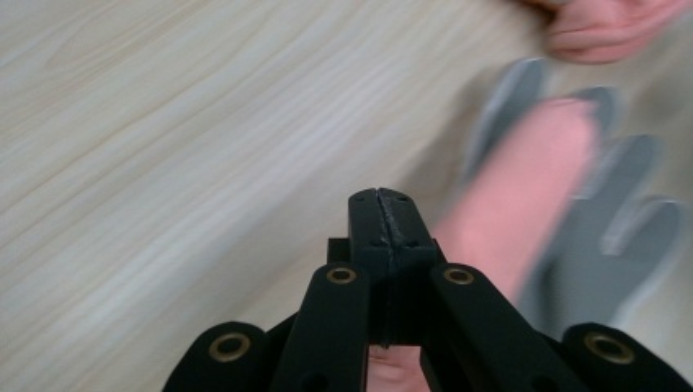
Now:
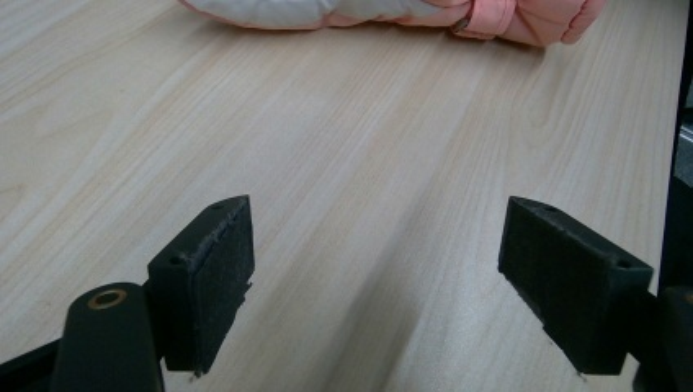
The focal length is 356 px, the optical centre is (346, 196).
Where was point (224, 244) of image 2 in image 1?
on the gripper
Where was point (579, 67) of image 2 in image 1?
out of view
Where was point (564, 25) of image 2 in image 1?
out of view
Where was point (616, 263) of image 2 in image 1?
on the gripper
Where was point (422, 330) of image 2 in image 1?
out of view
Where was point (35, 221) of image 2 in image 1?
out of view
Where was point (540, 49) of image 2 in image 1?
out of view
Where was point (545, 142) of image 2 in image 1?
out of view
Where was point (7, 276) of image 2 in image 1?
out of view
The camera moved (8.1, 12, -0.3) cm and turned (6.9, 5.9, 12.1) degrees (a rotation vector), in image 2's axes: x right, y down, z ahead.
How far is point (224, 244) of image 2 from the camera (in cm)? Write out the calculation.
In image 1: it moves with the camera, so can't triangulate
Depth ≈ 7.5 cm
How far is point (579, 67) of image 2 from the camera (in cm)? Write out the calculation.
In image 1: out of view, so can't triangulate
Depth ≈ 20.2 cm
